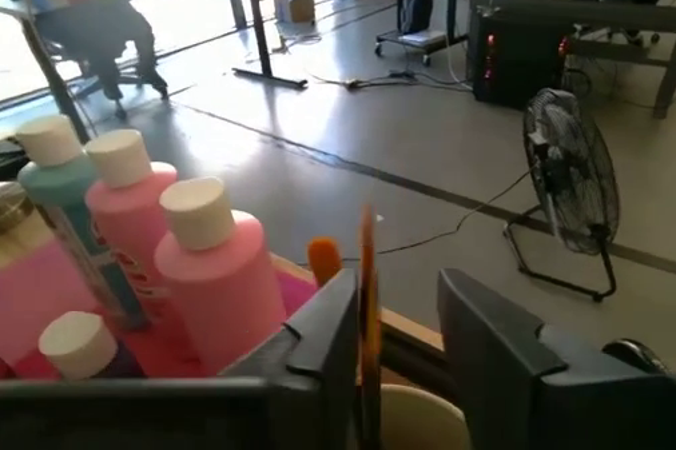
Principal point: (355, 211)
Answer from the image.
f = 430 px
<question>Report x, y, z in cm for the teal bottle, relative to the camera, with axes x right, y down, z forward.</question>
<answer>-18.1, -1.8, 25.2</answer>
